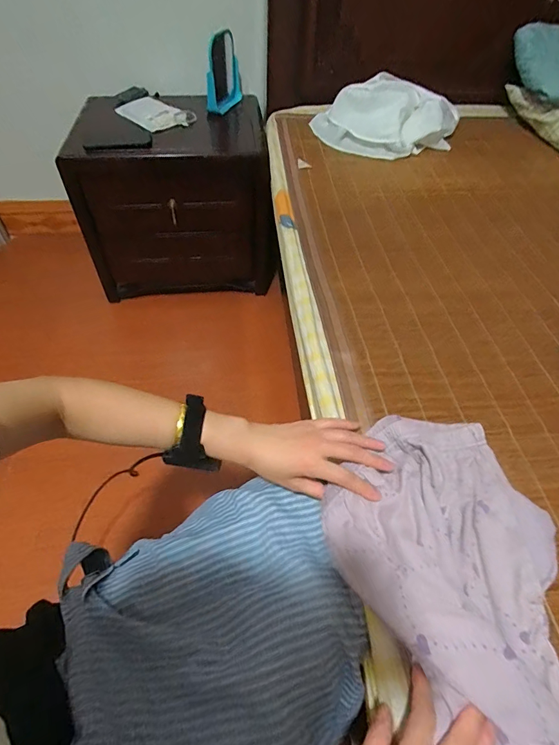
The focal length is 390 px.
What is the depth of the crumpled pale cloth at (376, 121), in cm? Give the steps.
Endpoints: (327, 108), (450, 148)
Real size ≈ 33.3 cm
Size in the image = sqrt((450 - 327)^2 + (148 - 108)^2) = 129 px
Depth = focal length * real size / size in the image = 390 * 33.3 / 129 = 100.7 cm
